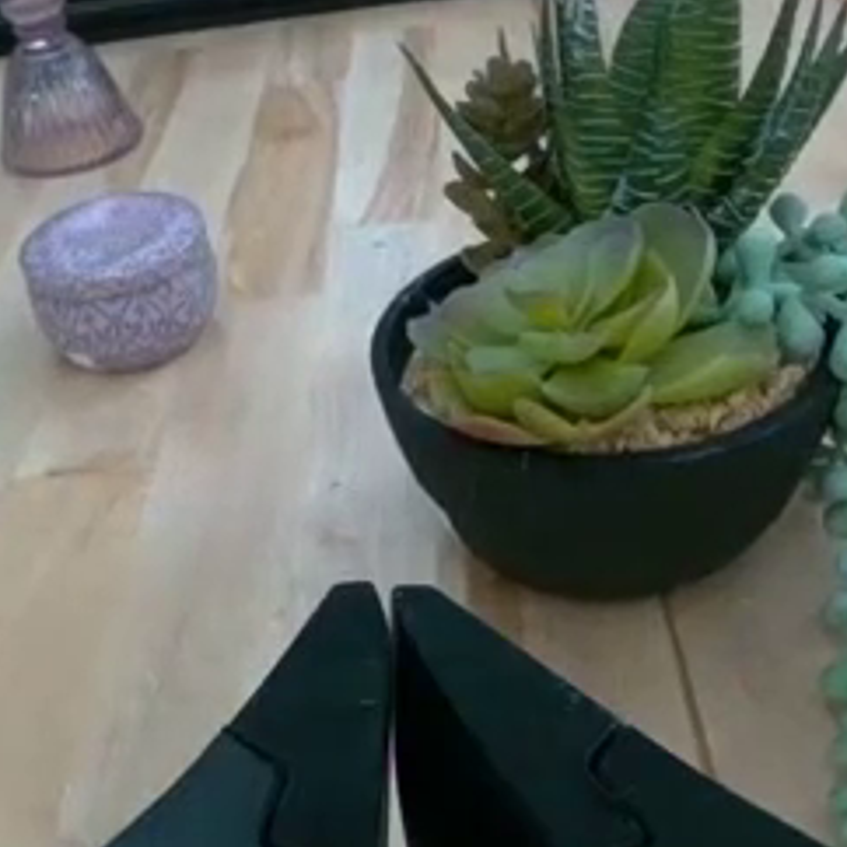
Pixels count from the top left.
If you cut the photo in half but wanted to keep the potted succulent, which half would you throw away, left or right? Left.
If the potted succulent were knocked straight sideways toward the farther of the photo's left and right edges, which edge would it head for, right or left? Left.
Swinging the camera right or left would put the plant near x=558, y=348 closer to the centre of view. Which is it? Right.
